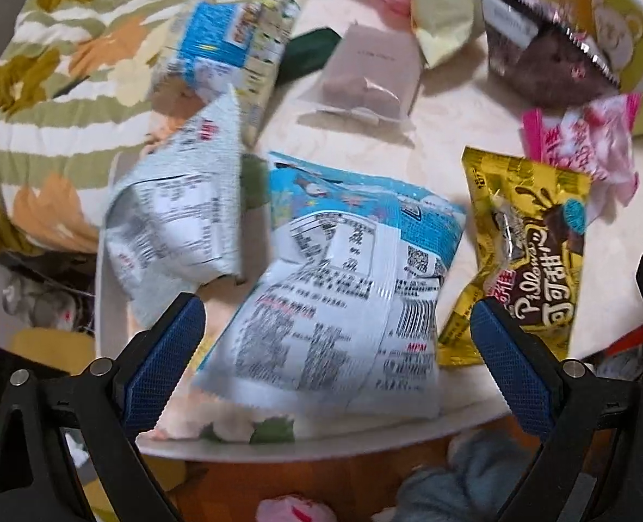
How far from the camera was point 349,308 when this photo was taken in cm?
12.8

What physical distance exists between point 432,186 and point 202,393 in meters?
0.186

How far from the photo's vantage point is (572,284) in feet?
0.430

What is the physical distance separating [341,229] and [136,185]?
0.098 m

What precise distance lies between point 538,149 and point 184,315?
0.224m

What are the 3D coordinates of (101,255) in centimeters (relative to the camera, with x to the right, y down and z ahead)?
(-12.9, 0.2, 16.7)

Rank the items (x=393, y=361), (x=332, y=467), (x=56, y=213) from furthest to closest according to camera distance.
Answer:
(x=332, y=467) > (x=56, y=213) > (x=393, y=361)

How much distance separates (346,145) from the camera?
0.706 feet

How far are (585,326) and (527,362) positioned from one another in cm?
14.2

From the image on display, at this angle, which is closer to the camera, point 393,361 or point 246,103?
point 393,361

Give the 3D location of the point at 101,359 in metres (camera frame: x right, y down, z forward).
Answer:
(-0.058, 0.029, 0.073)

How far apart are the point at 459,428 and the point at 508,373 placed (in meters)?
0.067

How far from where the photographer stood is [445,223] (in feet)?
0.515

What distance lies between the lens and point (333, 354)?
0.125 metres

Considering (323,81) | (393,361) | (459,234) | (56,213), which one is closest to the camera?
(393,361)

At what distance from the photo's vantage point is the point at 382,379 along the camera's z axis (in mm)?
129

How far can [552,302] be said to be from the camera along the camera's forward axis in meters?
0.130

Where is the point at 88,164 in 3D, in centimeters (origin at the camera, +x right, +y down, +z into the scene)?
(-43.5, -15.6, 49.1)

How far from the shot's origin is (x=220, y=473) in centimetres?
79.7

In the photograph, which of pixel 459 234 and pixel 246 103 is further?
pixel 246 103

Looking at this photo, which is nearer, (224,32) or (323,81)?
(224,32)

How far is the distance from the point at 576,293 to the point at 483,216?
0.065m

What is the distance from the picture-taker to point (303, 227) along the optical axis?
0.472ft
